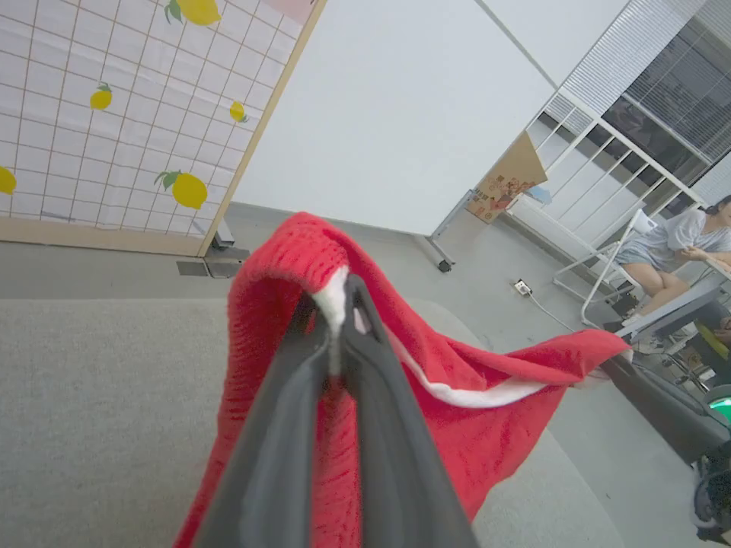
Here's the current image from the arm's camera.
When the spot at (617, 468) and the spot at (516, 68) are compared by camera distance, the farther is the spot at (617, 468).
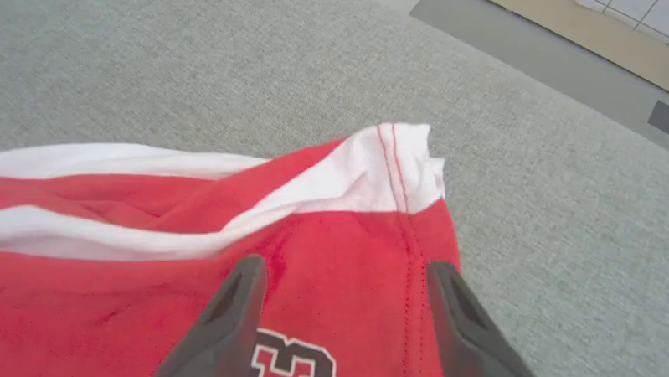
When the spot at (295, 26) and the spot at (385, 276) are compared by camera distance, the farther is the spot at (295, 26).
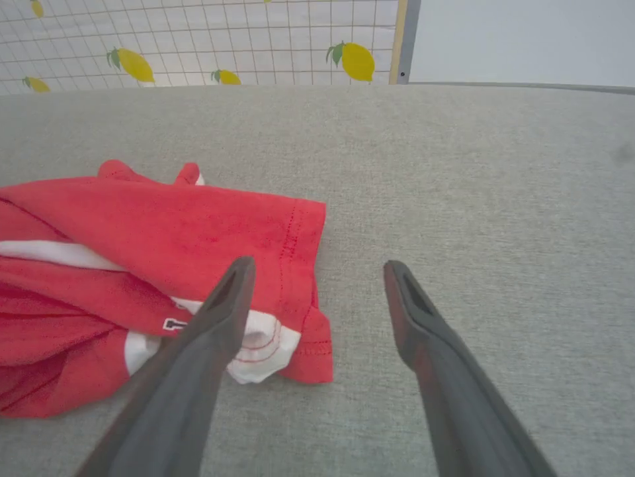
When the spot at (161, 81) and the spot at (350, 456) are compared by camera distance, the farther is the spot at (161, 81).
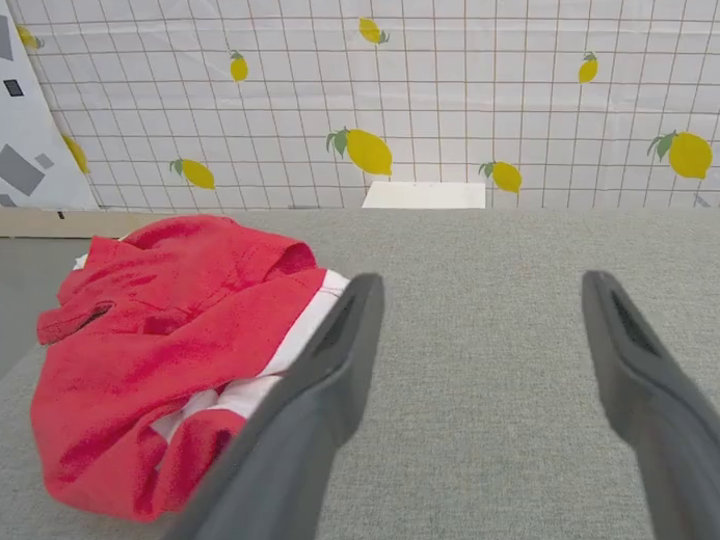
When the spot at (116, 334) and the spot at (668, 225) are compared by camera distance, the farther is the spot at (668, 225).
